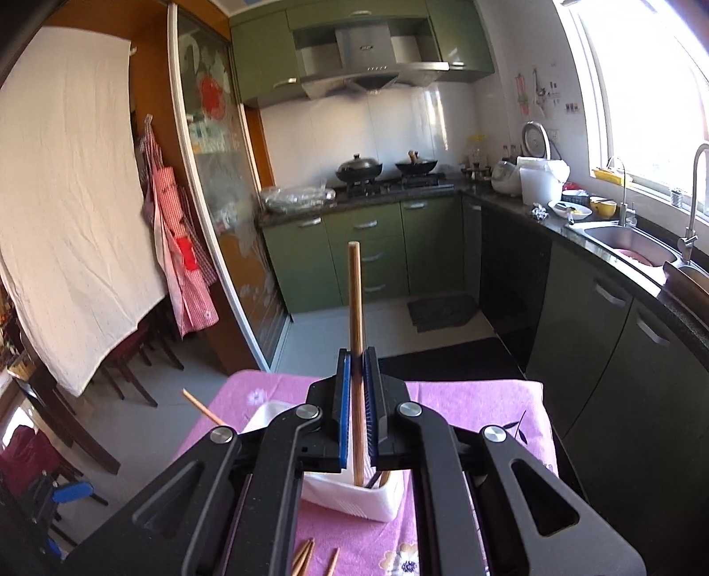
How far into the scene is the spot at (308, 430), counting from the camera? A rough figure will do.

about 76 millimeters

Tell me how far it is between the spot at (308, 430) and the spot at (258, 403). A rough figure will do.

about 440 millimeters

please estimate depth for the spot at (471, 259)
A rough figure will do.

about 1609 millimeters

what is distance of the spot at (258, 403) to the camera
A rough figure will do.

about 454 millimeters

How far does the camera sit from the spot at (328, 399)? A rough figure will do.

about 91 millimeters

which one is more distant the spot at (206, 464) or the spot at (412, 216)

the spot at (412, 216)

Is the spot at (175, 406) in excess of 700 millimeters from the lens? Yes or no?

yes

